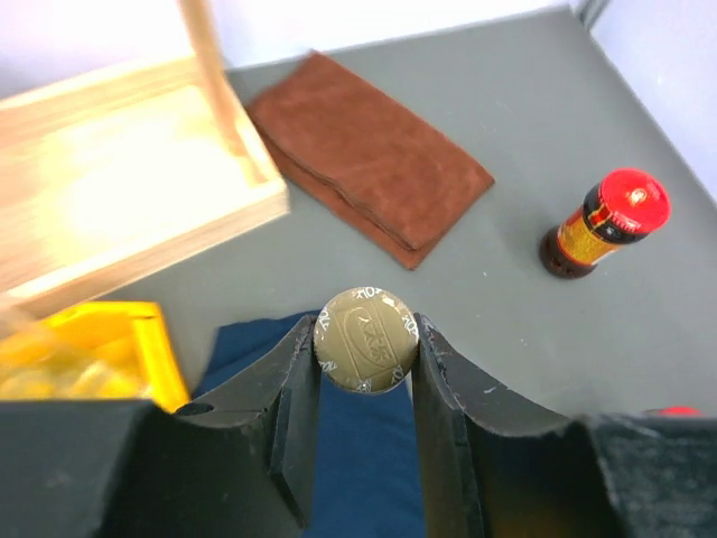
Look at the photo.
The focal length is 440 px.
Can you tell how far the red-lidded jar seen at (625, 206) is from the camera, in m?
About 0.394 m.
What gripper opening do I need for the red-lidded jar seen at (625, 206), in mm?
Maybe 58 mm.
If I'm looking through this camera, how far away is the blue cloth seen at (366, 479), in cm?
I'd say 36.5 cm.
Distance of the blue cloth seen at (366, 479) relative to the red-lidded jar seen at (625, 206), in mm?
Just about 332 mm.
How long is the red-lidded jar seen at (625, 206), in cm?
Roughly 13.9 cm at its longest.
